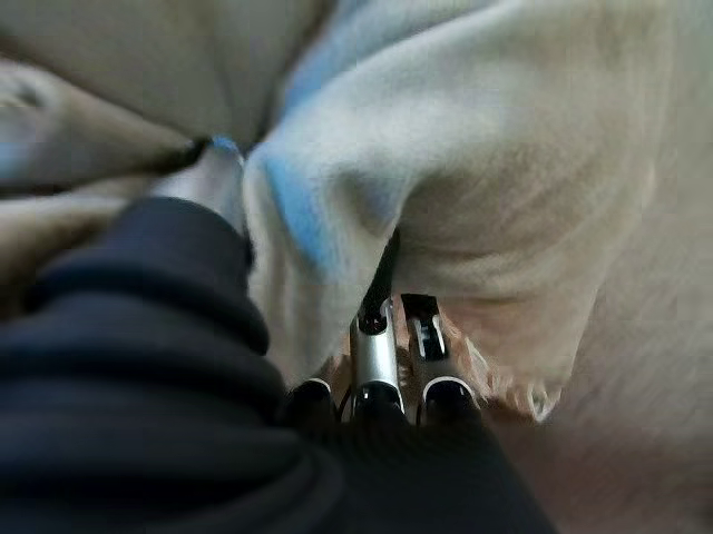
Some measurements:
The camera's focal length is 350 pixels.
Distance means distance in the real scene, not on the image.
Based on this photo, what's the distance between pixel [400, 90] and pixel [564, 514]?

about 32cm

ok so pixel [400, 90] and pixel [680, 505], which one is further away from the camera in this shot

pixel [680, 505]

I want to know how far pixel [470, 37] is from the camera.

about 8cm

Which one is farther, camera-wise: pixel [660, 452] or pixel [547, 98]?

pixel [660, 452]

